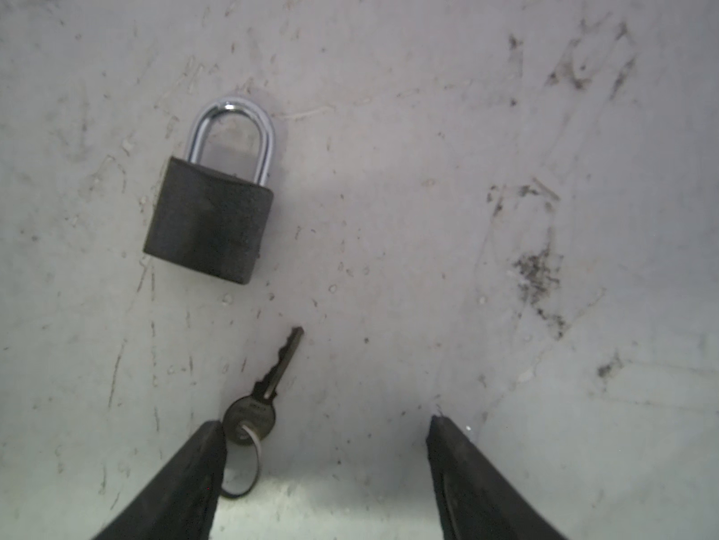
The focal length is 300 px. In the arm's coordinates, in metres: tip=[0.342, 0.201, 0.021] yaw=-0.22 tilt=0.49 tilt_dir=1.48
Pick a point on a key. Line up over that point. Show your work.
Key: pixel (253, 411)
Spot straight below the gripper: (321, 426)
Offset right in the picture ≈ -0.022 m
Offset up in the picture ≈ 0.004 m
Picture right, in the arm's axes = (cos(yaw), sin(yaw)) = (cos(-0.22), sin(-0.22)) = (0.976, -0.218)
Picture up, in the arm's axes = (-sin(yaw), cos(yaw)) = (0.218, 0.976)
Move = offset right * picture right + offset up * picture up = -0.022 * (0.976, -0.218) + 0.004 * (0.218, 0.976) = (-0.021, 0.009) m
Goal = tip + move = (0.342, 0.201) + (-0.021, 0.009) = (0.321, 0.210) m
Distance to move = sqrt((-0.021)^2 + 0.009^2) = 0.023 m
Lined up before the move (within 0.02 m)? 0.023 >= 0.02, so no
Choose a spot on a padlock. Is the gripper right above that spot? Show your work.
Padlock: pixel (210, 214)
Spot straight below the gripper: (321, 426)
Offset right in the picture ≈ -0.031 m
Offset up in the picture ≈ 0.063 m
Picture right, in the arm's axes = (cos(yaw), sin(yaw)) = (cos(-0.22), sin(-0.22)) = (0.976, -0.218)
Picture up, in the arm's axes = (-sin(yaw), cos(yaw)) = (0.218, 0.976)
Move = offset right * picture right + offset up * picture up = -0.031 * (0.976, -0.218) + 0.063 * (0.218, 0.976) = (-0.017, 0.068) m
Goal = tip + move = (0.342, 0.201) + (-0.017, 0.068) = (0.325, 0.269) m
Distance to move = sqrt((-0.017)^2 + 0.068^2) = 0.070 m
Lined up (within 0.02 m)? 0.070 >= 0.02, so no
